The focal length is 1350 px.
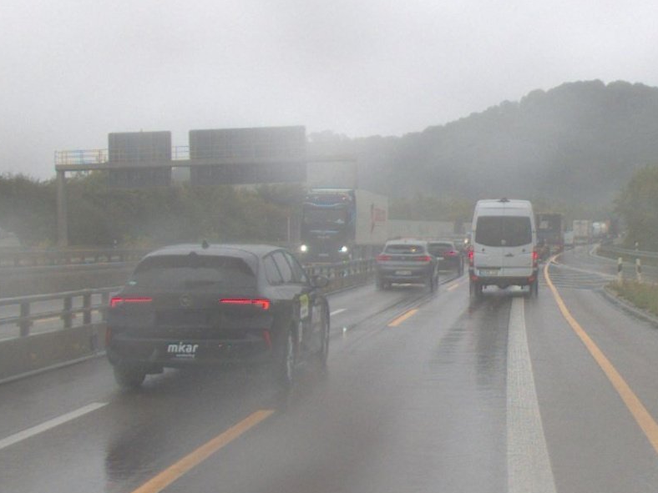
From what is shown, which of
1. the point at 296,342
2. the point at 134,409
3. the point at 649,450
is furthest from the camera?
the point at 296,342

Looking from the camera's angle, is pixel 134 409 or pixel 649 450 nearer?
pixel 649 450

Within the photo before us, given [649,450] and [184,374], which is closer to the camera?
[649,450]

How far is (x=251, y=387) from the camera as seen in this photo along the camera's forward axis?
12.7m

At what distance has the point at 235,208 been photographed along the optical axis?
13.0m

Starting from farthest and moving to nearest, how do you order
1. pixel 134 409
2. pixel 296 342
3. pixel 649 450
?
1. pixel 296 342
2. pixel 134 409
3. pixel 649 450

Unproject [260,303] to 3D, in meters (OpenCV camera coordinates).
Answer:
(-0.63, 0.51, 12.91)

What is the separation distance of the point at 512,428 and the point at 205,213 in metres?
3.76

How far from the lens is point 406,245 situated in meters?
42.3

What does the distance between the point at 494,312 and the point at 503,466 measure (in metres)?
28.4

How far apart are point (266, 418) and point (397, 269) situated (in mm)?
30031

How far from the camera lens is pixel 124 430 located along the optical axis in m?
12.8

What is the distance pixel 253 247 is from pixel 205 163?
872mm

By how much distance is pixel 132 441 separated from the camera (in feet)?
41.7

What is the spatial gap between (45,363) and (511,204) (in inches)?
909

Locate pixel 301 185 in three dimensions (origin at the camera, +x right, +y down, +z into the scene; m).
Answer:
(-0.26, -0.56, 12.99)

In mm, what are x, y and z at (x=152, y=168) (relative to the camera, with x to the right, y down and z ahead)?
(-1613, -693, 12859)

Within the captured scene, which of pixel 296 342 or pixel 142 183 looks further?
pixel 296 342

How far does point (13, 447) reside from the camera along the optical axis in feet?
33.8

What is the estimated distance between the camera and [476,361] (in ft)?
122

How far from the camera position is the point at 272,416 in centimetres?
1194

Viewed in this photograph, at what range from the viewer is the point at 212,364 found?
1280 centimetres

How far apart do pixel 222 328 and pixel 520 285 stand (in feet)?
82.0
